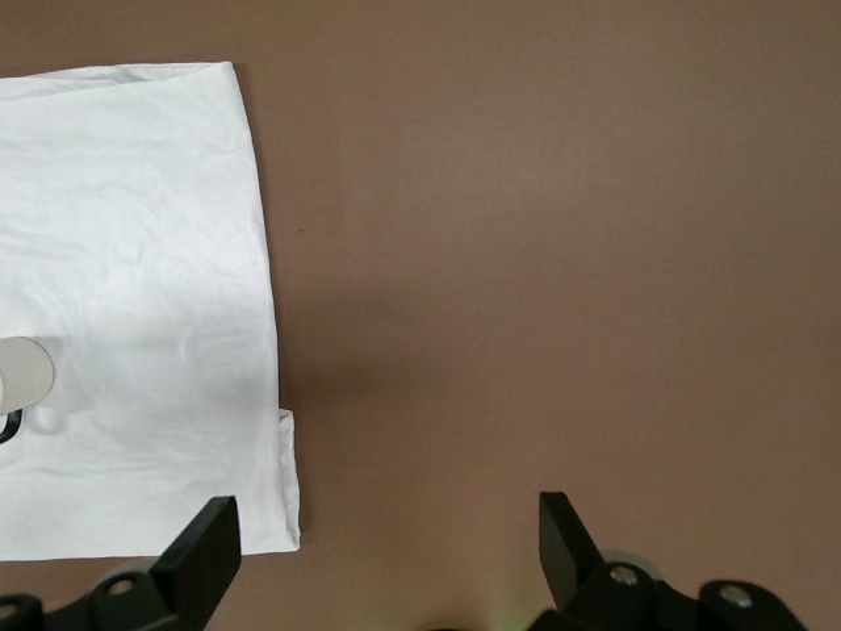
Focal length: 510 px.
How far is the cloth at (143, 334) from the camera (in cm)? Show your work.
True size ≈ 59.8 cm
Edges: (135, 64), (150, 555)
Size in the image = √((150 - 135)² + (555 - 64)²) = 491 px
Distance from the camera = focal length · true size / size in the image = 510 · 59.8 / 491 = 62.1 cm
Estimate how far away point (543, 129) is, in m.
0.576
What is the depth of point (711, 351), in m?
0.609
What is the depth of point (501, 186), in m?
0.587
